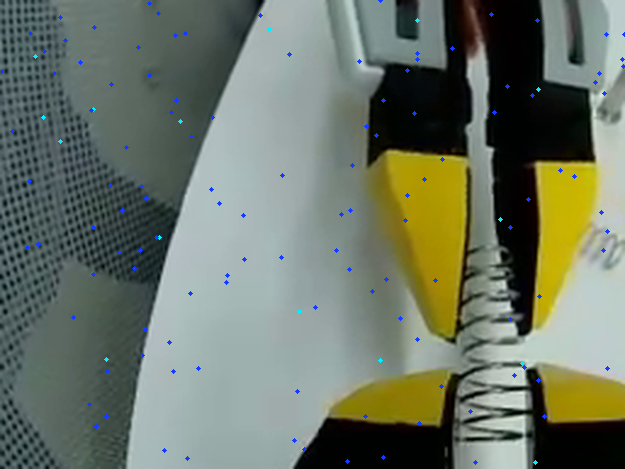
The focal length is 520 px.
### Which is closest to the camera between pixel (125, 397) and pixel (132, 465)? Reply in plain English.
pixel (132, 465)

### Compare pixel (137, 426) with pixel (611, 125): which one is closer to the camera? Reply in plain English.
Pixel (137, 426) sits closer.

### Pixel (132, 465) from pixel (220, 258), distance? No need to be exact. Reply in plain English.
Straight line: 10 cm.

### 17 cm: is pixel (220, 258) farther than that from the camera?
Yes

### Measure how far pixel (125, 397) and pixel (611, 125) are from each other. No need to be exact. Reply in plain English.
approx 30 cm

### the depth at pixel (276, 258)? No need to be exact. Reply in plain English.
The camera is 22 cm from pixel (276, 258).

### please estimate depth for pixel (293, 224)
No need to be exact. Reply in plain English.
The camera is 23 cm from pixel (293, 224).

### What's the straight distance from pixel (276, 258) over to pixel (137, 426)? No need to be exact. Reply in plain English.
Close to 9 cm.

